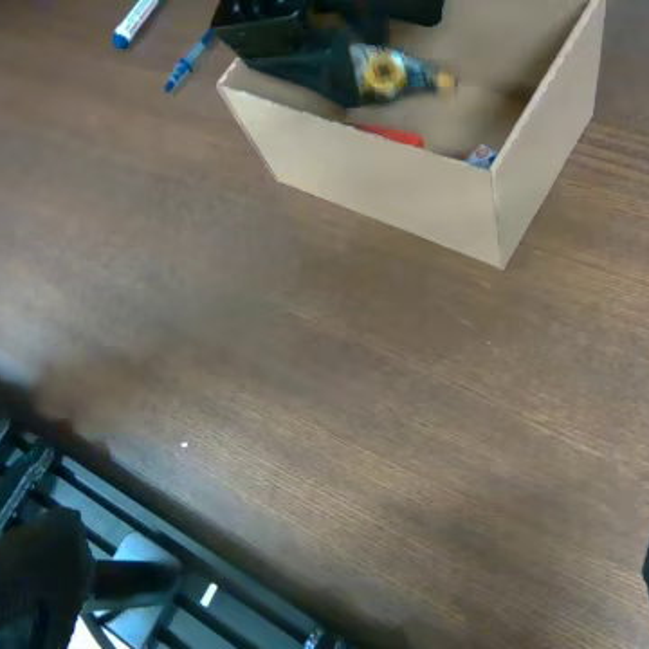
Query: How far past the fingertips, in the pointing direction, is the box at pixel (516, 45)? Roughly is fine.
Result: 357 mm
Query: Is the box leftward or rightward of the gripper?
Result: right
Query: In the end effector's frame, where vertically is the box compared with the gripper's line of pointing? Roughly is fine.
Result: up 78 mm
